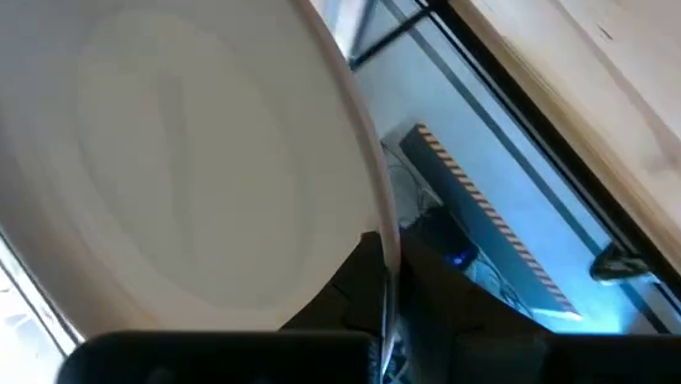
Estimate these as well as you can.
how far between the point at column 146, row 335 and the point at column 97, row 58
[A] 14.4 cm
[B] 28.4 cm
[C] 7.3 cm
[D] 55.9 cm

A

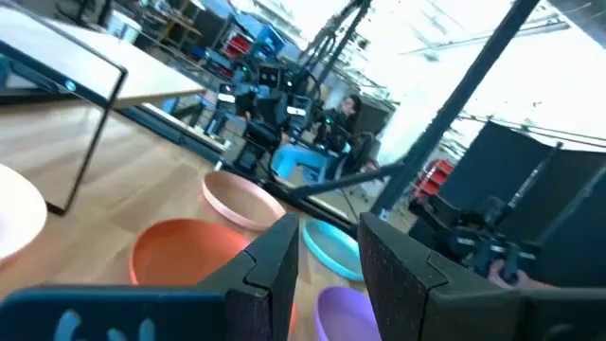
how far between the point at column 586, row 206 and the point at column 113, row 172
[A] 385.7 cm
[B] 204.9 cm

B

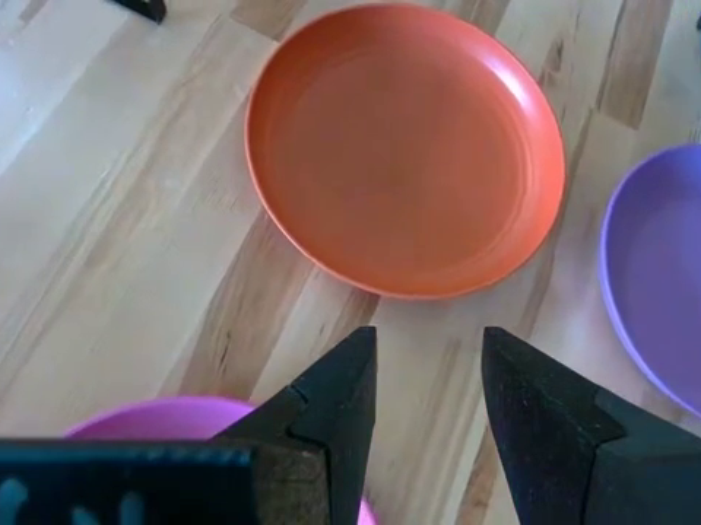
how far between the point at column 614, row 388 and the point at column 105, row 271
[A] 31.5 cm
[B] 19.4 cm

A

